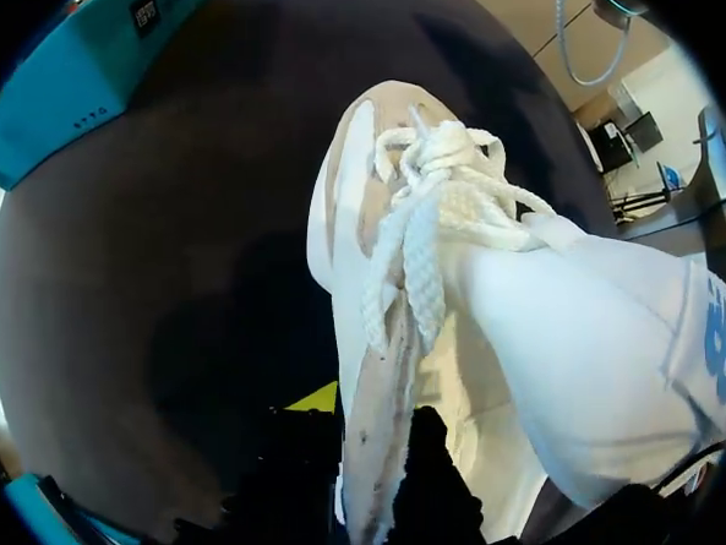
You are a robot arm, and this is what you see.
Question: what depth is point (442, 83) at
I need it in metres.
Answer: ~0.205 m

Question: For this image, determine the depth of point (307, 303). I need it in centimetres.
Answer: ~14.2 cm

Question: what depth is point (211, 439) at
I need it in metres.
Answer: ~0.113 m

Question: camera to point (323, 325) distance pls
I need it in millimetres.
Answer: ~142 mm

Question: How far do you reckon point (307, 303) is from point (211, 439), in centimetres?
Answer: ~10.8 cm

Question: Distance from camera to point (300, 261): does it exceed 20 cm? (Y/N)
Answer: N

